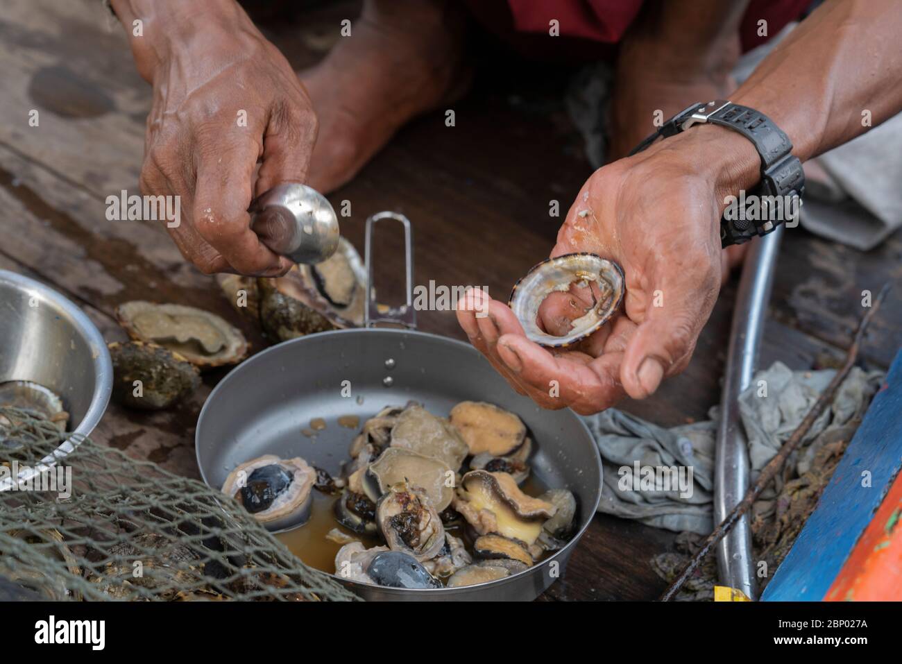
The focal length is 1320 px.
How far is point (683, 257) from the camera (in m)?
0.501
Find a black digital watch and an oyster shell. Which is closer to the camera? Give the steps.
Black digital watch: pixel (772, 166), depth ≈ 55.5 cm
Oyster shell: pixel (184, 332), depth ≈ 63.0 cm
Comparison: 55.5 < 63.0
Closer: black digital watch
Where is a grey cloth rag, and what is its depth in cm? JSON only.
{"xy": [697, 445], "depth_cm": 62.2}
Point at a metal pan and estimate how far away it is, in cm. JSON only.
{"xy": [412, 375], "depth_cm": 61.8}
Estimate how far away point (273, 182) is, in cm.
56.1
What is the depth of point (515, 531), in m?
0.544
